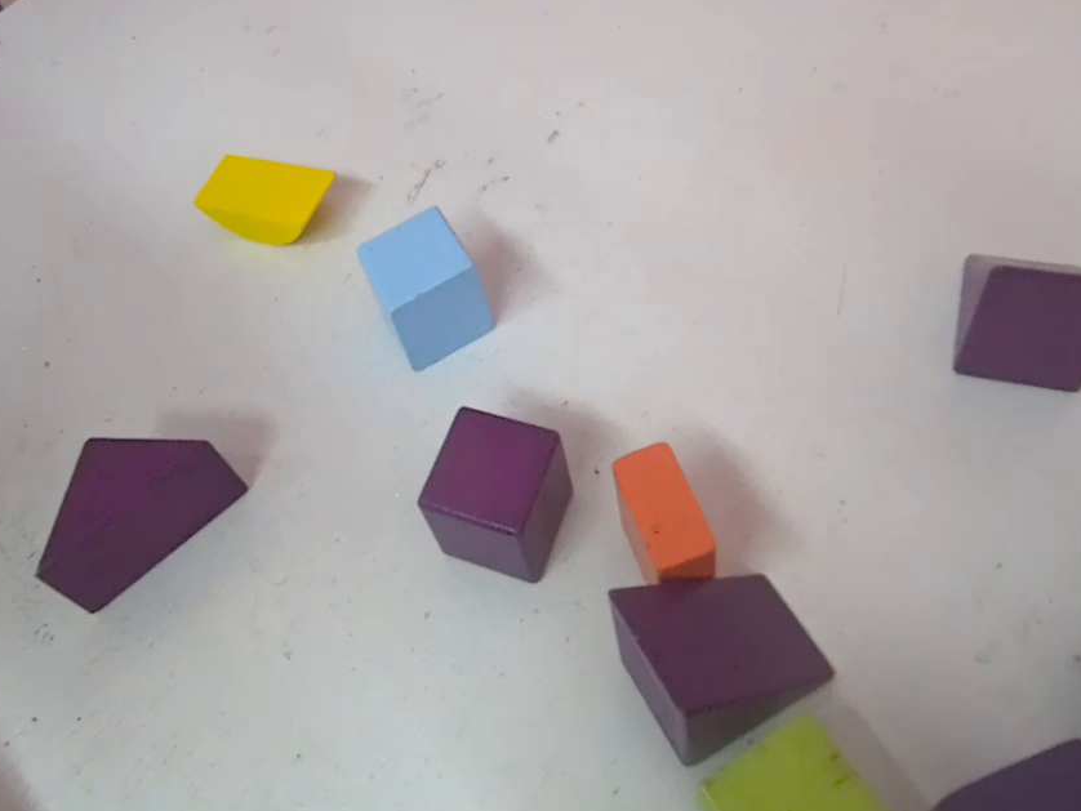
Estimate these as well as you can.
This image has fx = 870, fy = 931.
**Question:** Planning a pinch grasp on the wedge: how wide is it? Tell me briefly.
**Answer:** roughly 3.9 cm

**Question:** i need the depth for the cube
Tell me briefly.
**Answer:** 22.2 cm.

